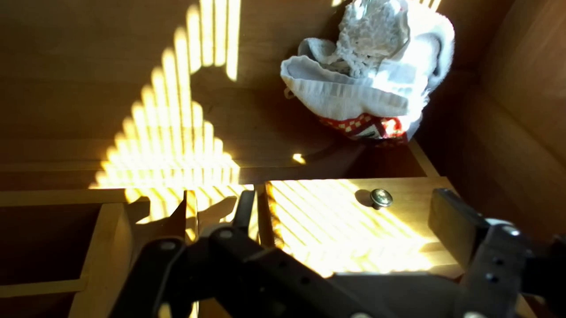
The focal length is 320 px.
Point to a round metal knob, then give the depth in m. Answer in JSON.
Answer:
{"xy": [381, 198], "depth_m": 0.312}

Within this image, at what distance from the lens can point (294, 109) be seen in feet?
1.532

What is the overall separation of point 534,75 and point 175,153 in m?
0.477

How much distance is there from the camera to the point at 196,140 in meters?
0.476

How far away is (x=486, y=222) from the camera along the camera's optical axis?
12.5cm

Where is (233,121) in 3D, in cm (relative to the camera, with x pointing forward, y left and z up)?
(46.3, 7.4, 5.7)

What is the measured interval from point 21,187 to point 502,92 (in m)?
0.663

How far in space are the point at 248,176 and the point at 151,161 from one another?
15.1 centimetres

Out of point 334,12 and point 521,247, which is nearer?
point 521,247

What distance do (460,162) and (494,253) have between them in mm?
452

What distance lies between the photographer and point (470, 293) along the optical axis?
3.04 inches

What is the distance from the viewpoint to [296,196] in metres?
0.317

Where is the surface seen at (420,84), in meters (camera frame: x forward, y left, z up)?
(0.366, -0.153, 0.087)

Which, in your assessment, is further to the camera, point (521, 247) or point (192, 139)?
point (192, 139)

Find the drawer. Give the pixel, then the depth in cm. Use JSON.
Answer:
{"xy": [345, 221], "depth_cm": 30.2}

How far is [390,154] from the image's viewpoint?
503 mm

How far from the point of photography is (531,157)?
38.8 cm

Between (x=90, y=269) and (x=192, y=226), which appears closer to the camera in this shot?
(x=90, y=269)

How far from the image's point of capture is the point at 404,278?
0.095 m
